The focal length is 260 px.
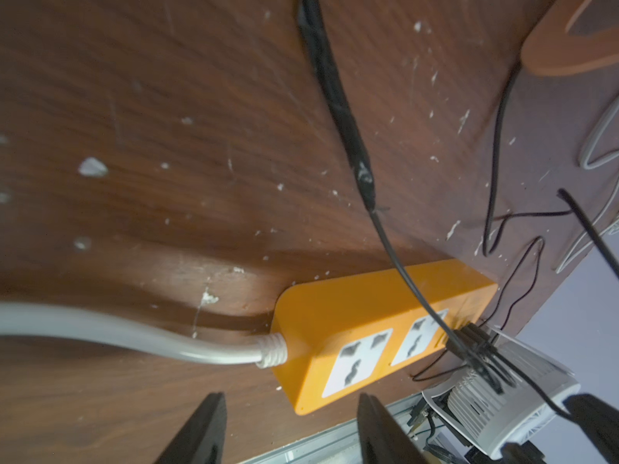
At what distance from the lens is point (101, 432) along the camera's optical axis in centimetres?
9.3

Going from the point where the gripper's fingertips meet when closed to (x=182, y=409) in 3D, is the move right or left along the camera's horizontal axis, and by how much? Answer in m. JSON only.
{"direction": "left", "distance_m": 0.053}

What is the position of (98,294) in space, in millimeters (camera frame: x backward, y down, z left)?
(-74, 18, 65)

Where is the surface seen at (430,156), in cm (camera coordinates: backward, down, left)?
(-14.3, -3.7, -6.3)

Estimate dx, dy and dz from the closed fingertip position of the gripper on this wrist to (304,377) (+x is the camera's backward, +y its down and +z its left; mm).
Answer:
(-15, 3, -5)

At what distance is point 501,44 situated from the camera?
0.134 meters

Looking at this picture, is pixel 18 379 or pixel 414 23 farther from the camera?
pixel 414 23

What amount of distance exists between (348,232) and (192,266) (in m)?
0.081

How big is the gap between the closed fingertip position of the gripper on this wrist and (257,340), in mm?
27

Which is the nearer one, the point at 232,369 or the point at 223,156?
the point at 223,156

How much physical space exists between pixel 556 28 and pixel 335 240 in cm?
13.2

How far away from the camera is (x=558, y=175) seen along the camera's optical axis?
0.850 ft

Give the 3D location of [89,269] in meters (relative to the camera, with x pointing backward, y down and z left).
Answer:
(-0.070, 0.010, 0.064)

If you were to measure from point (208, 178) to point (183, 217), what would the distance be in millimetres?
14

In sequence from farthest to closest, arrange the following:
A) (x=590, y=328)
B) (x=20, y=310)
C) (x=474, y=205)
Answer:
1. (x=590, y=328)
2. (x=474, y=205)
3. (x=20, y=310)

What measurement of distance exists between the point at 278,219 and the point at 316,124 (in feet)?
0.122

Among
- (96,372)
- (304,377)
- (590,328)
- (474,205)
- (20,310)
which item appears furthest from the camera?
(590,328)

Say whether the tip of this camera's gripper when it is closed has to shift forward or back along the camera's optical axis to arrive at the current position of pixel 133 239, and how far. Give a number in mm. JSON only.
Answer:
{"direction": "back", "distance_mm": 18}

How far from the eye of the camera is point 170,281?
0.286 feet

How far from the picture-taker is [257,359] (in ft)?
0.354

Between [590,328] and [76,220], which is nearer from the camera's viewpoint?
[76,220]

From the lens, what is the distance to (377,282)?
14.8 centimetres

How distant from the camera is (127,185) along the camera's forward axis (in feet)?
0.226

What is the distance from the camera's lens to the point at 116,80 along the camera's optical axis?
0.060 m

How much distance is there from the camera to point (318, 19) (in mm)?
75
